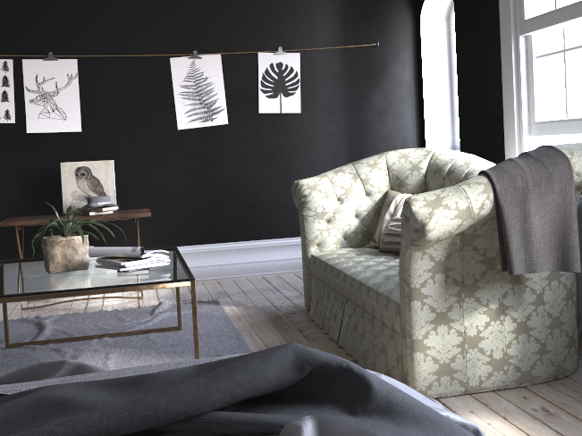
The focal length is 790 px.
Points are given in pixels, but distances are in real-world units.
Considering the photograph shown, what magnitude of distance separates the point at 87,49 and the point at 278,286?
8.88 ft

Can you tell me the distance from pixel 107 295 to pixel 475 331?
4.11 metres

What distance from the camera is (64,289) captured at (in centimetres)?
384

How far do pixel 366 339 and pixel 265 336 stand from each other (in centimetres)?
104

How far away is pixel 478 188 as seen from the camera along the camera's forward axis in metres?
3.37

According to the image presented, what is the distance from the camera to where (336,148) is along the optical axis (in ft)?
25.1

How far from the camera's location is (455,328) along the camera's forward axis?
360 cm

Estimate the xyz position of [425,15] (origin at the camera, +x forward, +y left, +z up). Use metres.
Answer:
(7.62, -1.31, 1.98)

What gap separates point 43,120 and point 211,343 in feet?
10.4

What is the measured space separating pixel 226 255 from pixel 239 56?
1.87 m

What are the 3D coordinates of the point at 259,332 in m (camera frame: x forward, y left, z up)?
(5.18, 0.20, -0.74)

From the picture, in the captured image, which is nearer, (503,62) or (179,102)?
(503,62)

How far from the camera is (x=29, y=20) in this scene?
701 centimetres

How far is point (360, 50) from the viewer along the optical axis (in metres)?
7.63

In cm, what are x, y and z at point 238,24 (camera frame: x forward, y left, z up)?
(737, 49, 181)

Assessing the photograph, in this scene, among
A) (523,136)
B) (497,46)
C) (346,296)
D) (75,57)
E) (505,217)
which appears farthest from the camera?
(75,57)

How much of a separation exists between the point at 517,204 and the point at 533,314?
63 cm

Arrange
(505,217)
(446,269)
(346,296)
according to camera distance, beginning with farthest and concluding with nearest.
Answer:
1. (346,296)
2. (446,269)
3. (505,217)

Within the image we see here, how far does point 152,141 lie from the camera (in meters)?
7.30

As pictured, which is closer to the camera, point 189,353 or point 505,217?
point 505,217

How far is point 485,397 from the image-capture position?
360cm

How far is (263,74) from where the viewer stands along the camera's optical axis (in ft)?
24.4

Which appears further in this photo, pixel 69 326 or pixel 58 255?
pixel 69 326
